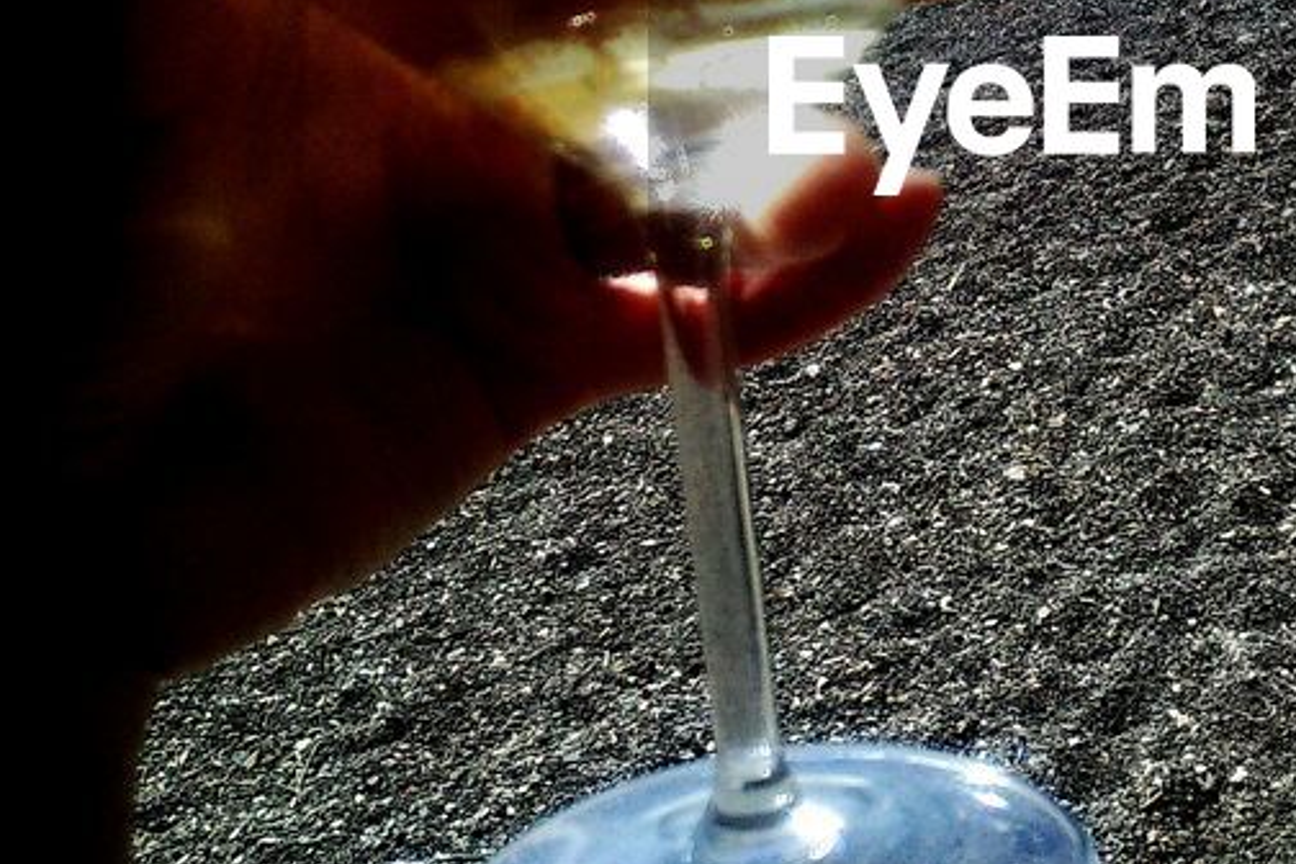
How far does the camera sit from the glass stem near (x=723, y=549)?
417 millimeters.

